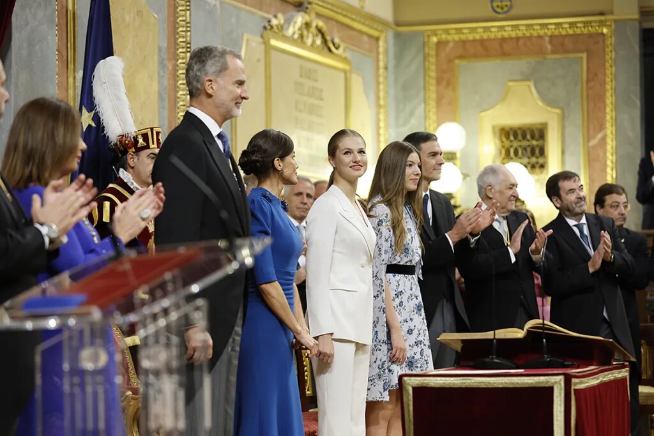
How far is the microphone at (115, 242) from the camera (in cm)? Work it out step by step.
Edge pixels: (109, 223), (119, 257)
Actual size parallel to the image plane ≈ 10.6 cm
Apparent size = sqrt((119 - 109)^2 + (257 - 223)^2) = 35 px
Focal length ≈ 2080 px
Distance from the camera = focal length * actual size / apparent size = 2080 * 10.6 / 35 = 629.9 cm
